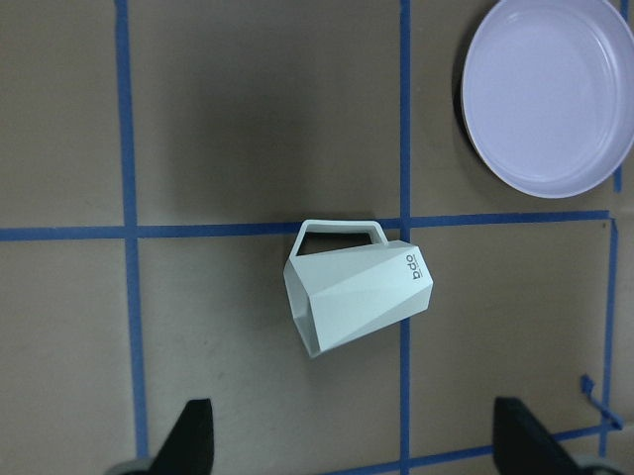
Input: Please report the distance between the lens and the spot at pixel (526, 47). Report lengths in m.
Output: 0.435 m
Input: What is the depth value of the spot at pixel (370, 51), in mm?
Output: 406 mm
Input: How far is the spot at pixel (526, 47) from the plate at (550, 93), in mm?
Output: 51 mm
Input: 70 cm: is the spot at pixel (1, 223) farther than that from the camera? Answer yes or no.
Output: no
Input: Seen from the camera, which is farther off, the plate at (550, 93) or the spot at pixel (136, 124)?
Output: the plate at (550, 93)
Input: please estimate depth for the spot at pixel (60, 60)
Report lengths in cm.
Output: 34.9 cm
